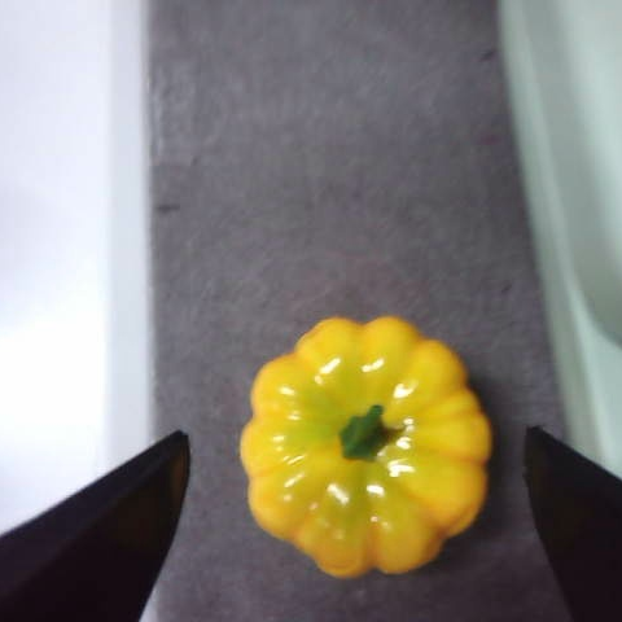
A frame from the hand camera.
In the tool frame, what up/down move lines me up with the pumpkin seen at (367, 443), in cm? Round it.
down by 2

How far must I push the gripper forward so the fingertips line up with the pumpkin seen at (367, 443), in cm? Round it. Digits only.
4

